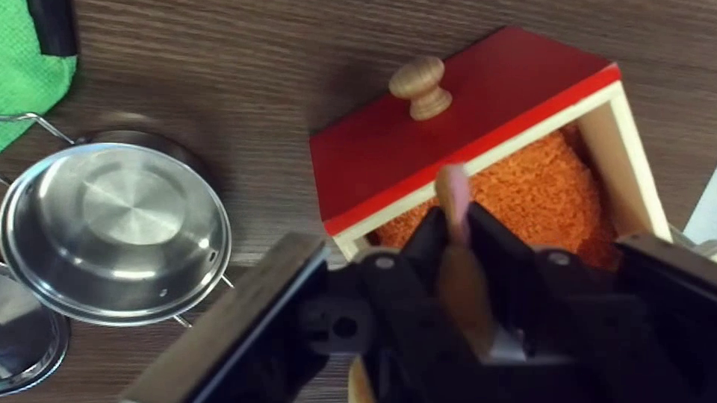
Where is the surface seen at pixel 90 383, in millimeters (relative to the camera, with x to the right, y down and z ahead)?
(-166, 113, 349)

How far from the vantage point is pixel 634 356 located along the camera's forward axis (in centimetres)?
8.7

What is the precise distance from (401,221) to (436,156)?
3.1cm

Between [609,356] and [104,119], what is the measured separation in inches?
9.87

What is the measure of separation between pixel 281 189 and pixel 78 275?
0.114 meters

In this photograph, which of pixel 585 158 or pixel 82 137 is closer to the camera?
pixel 585 158

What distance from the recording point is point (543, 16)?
0.887 feet

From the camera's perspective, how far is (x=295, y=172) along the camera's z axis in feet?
0.972

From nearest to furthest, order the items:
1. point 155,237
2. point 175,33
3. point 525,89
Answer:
point 525,89
point 175,33
point 155,237

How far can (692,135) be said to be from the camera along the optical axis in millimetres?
321

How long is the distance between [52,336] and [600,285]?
1.017 feet

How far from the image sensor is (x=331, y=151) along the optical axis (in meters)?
0.251

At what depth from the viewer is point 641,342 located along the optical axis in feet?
0.299

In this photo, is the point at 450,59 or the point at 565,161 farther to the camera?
the point at 450,59

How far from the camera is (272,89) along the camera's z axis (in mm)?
271

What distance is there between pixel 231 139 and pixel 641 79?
0.224 m

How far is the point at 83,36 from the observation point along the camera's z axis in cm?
24.6

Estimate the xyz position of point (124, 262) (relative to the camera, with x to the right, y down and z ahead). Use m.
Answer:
(-0.126, 0.033, 0.299)

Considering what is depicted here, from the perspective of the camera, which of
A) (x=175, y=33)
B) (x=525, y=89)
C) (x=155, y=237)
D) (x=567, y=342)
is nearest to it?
(x=567, y=342)

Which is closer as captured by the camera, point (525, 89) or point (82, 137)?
point (525, 89)

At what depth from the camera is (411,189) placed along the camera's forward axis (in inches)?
7.34

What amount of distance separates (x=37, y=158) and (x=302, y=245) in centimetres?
20.8

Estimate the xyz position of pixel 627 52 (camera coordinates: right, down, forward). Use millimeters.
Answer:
(143, -80, 287)
